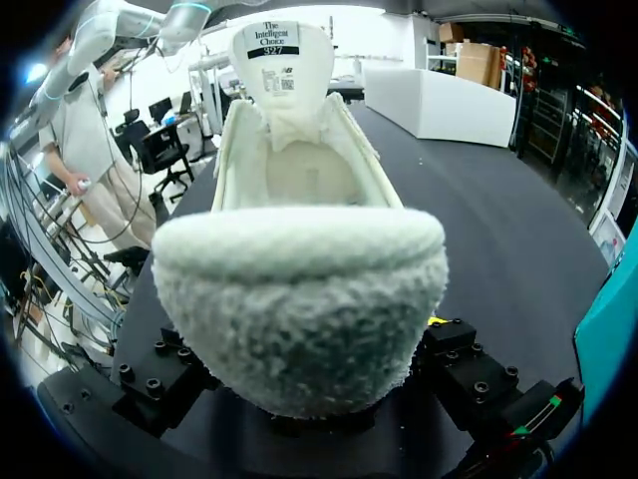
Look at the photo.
At what distance from the camera does the point at (492, 228) appear? Tell me briefly.
About 166mm.
The point at (423, 83) or the point at (421, 202): which one is farther away from the camera? Tell me briefly.
The farther one is the point at (423, 83).
Which one's further back, the point at (395, 73) or the point at (446, 76)? Tell me briefly.
The point at (395, 73) lies farther out.
How far is the point at (215, 304) from where the picture was taken? Tell me briefly.
About 40mm from the camera.
Calculate the distance from the point at (395, 73) to the point at (421, 202). Tell me briefly.
About 359mm.
Distance between the point at (423, 83) and the point at (446, 76) please
Tell me briefly.
Somewhere around 55mm.
Give me the depth of the point at (452, 283). Tell me briefly.
About 131mm.
